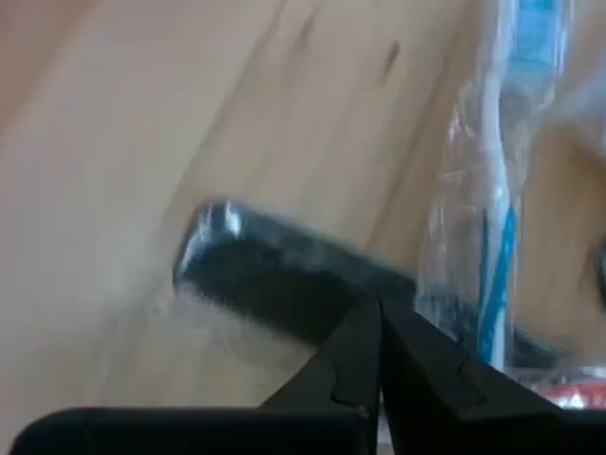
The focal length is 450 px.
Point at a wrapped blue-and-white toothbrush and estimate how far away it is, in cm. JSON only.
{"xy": [506, 194], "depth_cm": 12.7}
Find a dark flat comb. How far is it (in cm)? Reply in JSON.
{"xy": [272, 270], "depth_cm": 12.1}
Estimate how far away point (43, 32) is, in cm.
11.9
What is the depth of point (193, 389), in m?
0.113
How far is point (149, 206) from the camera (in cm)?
11.8
